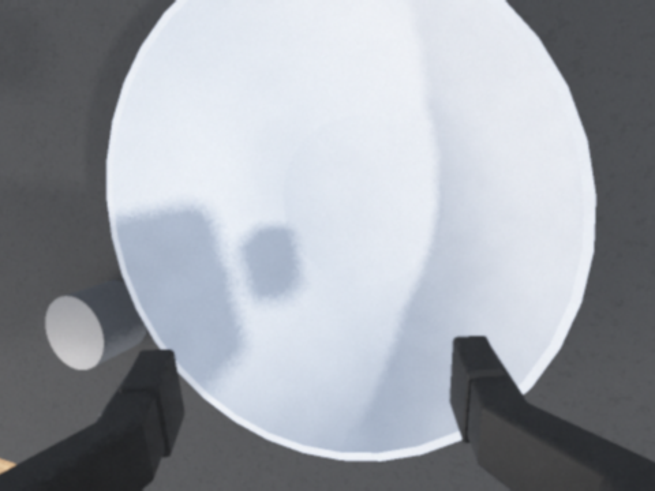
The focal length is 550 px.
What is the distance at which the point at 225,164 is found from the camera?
0.829 feet

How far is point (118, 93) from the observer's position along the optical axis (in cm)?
28.7

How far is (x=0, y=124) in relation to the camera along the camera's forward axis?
1.071 feet

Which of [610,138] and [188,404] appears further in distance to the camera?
[188,404]

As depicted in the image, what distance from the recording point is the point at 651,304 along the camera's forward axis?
205mm

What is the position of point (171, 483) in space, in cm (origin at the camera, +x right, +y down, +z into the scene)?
(-9.3, 14.2, 32.8)

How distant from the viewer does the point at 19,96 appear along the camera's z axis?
1.035 ft

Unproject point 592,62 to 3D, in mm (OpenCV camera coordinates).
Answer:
(97, -67, 197)

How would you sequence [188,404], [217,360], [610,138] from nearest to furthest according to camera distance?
1. [610,138]
2. [217,360]
3. [188,404]

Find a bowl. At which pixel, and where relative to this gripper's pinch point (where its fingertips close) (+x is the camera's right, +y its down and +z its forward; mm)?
[348, 209], offset (12, -50, 101)

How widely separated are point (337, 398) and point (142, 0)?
21.2 centimetres

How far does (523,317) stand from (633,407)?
0.068 metres

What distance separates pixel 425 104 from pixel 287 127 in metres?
0.064

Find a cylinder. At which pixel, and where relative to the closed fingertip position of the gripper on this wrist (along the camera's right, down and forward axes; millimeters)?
[94,325], offset (-116, 7, 139)

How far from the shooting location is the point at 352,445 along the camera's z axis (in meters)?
0.210

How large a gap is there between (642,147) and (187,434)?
0.270m

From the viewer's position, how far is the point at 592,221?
157 millimetres

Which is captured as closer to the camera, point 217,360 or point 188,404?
point 217,360

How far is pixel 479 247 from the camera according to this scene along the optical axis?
0.715 ft
